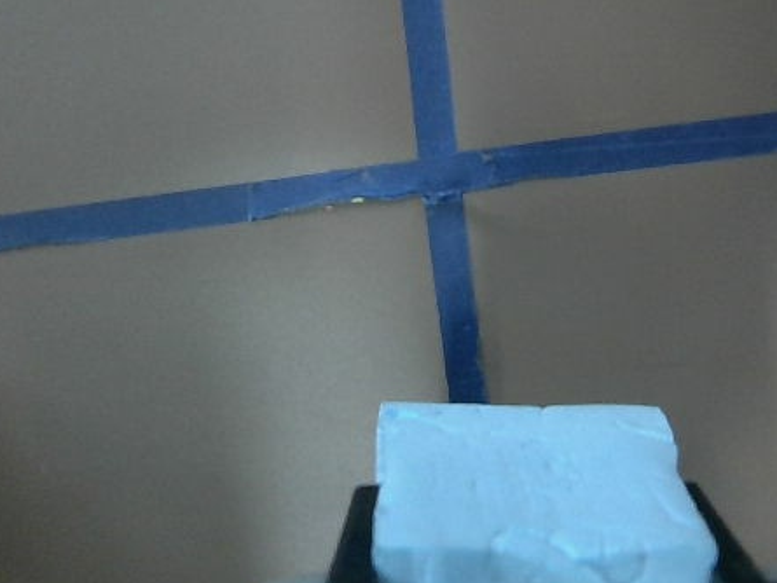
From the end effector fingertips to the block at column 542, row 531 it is 3.7 cm.
